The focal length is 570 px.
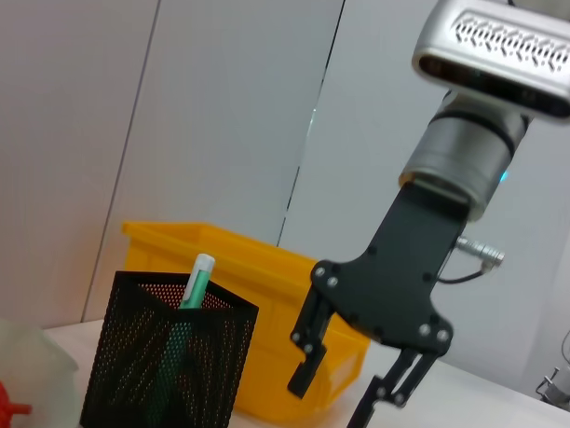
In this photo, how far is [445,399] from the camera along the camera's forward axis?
64.6 centimetres

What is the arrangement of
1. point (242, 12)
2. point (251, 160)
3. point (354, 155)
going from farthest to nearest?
point (354, 155), point (251, 160), point (242, 12)

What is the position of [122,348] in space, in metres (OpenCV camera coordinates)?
(-0.104, 0.086, 0.362)

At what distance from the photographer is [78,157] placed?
51.3cm

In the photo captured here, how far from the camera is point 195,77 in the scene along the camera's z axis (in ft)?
2.06

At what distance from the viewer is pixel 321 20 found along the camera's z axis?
85.6cm

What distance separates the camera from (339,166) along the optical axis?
35.69 inches

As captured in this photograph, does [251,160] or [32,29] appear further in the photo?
[251,160]

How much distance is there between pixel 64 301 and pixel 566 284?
6.104 feet

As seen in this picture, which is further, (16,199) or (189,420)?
(16,199)

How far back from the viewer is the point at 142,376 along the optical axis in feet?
1.14

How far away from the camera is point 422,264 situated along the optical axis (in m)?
0.31

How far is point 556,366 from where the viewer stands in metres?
1.92

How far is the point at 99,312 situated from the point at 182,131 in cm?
21.5

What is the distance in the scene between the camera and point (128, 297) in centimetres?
36.2

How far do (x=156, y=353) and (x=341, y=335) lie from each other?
25.9 centimetres

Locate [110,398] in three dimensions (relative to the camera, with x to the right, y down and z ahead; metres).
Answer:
(-0.113, 0.120, 0.369)

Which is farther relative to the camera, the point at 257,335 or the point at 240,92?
the point at 240,92

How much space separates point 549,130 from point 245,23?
1.439 feet

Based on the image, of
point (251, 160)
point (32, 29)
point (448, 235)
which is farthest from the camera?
point (251, 160)

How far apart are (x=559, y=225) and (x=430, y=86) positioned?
26.6 cm

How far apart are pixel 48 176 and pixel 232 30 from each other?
0.947ft

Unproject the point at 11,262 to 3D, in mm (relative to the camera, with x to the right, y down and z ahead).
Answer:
(-232, 41, 482)
